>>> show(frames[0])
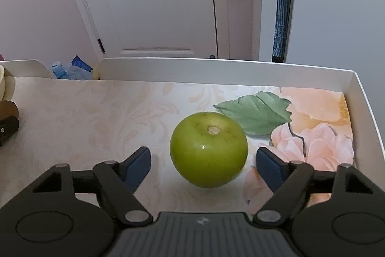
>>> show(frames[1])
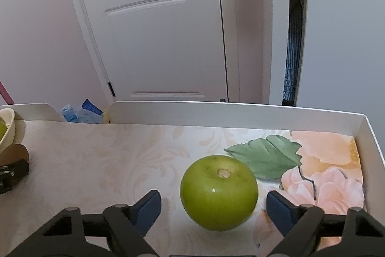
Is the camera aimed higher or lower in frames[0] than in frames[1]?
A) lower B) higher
A

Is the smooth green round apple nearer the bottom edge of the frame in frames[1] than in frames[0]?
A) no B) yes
B

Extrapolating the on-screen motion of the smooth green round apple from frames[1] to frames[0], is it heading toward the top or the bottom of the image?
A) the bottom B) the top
B

